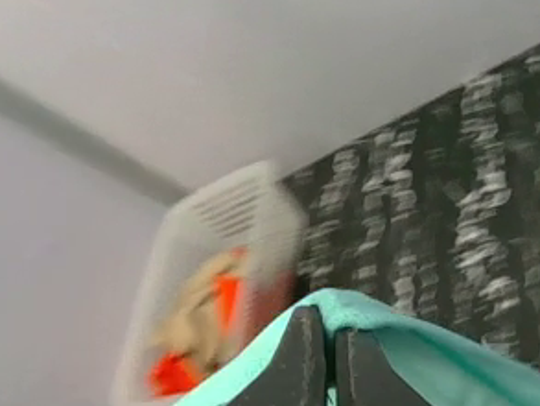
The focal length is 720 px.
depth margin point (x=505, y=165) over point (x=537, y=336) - 13.8 centimeters
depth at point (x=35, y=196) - 108.0 centimeters
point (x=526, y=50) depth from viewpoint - 87.2 centimeters
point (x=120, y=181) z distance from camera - 118.4 centimeters
